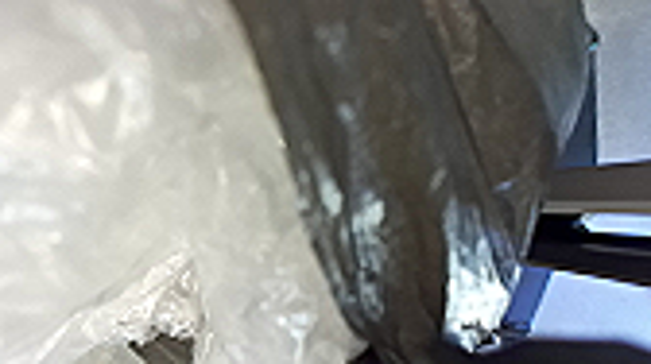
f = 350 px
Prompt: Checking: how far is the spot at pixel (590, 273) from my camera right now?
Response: Approx. 246 mm

